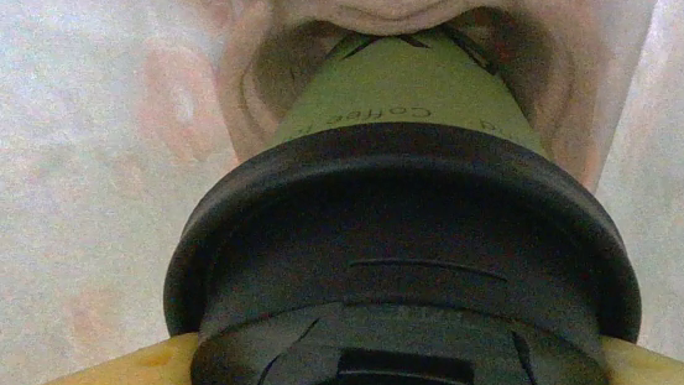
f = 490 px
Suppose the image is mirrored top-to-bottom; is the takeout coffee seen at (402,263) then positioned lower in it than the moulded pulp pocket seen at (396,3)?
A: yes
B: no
B: no
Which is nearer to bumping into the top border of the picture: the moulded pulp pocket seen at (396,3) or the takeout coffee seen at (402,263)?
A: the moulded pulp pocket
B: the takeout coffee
A: the moulded pulp pocket
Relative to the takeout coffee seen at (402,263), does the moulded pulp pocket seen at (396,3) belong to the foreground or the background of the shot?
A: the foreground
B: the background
B: the background
